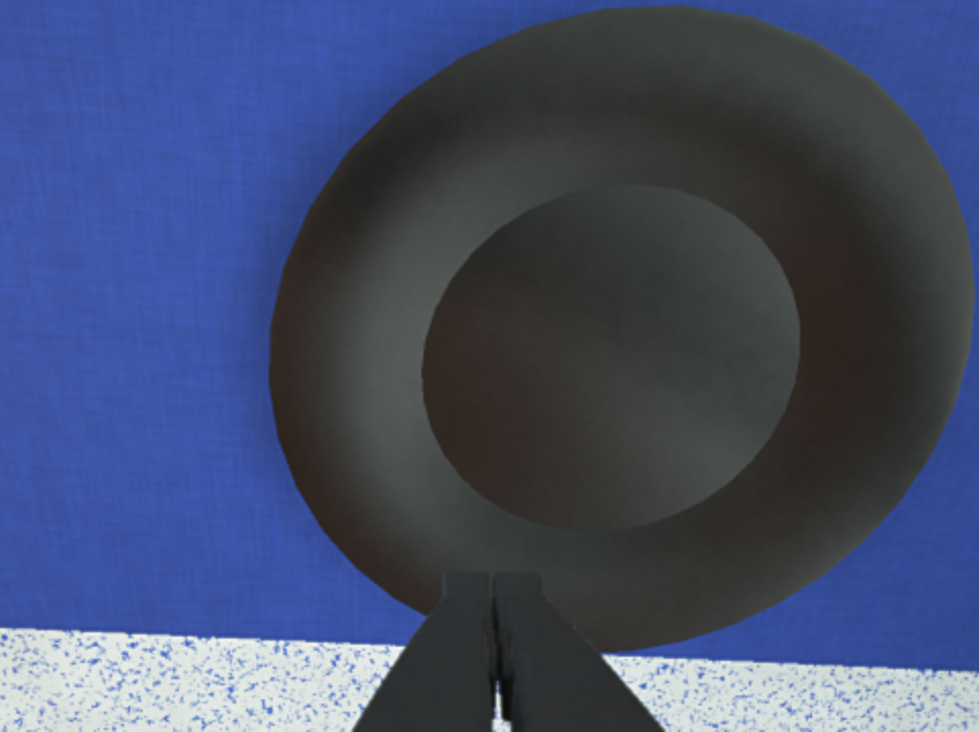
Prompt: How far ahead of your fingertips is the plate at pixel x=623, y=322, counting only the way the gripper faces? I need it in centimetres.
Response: 11.6cm

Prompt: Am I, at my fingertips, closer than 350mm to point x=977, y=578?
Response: yes

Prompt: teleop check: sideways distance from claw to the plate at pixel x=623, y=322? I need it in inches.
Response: right 2.1in

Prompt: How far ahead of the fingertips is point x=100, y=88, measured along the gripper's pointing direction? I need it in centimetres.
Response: 11.5cm

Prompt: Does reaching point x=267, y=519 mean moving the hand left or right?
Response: left

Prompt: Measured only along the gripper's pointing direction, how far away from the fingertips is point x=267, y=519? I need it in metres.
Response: 0.121m

